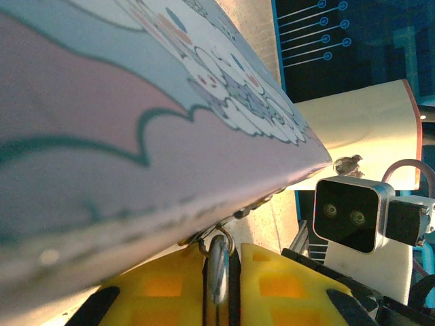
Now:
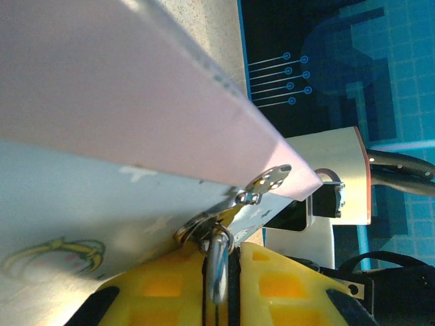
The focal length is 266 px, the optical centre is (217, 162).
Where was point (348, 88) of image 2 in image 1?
[396, 36]
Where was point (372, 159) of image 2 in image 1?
[423, 117]
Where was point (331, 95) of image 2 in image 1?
[374, 46]
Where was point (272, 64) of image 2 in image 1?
[305, 15]
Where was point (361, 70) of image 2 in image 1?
[414, 11]
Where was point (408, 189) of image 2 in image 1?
out of view
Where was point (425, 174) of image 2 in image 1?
out of view
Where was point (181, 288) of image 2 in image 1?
on the gripper
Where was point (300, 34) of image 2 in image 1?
out of view
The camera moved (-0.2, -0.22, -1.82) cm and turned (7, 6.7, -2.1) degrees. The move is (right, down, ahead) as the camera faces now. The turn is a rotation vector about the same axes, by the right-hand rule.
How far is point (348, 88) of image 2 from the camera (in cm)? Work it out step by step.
Same point in image 1: (396, 36)
Lens distortion: small
Corrected for the turn = (396, 36) rotated by (-7, -6.7, 2.1) degrees = (351, 86)
Disparity in x = 351 - 348 = 3 px, too small to triangulate
Depth ≈ 58.7 cm
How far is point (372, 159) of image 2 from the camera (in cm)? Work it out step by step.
Same point in image 1: (423, 117)
Lens distortion: small
Corrected for the turn = (423, 117) rotated by (-7, -6.7, 2.1) degrees = (376, 158)
Disparity in x = 376 - 372 = 4 px, too small to triangulate
Depth ≈ 44.7 cm
